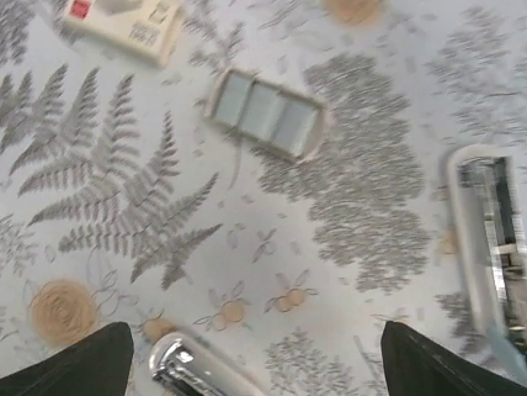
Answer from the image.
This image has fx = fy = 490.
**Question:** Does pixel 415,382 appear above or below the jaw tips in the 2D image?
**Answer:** below

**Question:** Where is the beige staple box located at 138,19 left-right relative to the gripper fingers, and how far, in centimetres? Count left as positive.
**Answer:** +6.1

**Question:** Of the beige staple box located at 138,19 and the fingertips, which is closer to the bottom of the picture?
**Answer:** the fingertips

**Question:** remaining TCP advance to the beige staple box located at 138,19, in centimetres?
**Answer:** 17.3

